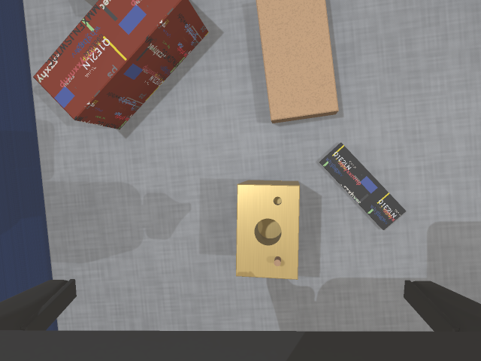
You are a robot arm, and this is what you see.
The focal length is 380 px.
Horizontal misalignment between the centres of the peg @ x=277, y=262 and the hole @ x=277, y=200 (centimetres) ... 4.0
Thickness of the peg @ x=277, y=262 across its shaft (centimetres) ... 0.4
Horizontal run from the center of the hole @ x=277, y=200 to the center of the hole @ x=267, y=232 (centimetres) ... 2.2
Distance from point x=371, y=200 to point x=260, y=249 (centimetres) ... 11.0
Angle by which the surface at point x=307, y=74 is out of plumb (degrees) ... 90
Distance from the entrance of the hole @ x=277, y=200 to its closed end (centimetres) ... 0.8
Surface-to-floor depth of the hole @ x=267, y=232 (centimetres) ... 2.4
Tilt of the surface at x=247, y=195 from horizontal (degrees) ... 0
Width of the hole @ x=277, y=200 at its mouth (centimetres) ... 0.6
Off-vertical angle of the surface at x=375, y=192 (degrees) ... 90
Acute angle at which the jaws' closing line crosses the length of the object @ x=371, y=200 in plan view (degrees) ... 47
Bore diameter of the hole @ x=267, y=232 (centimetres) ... 1.8
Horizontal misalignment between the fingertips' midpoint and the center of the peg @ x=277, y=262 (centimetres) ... 2.8
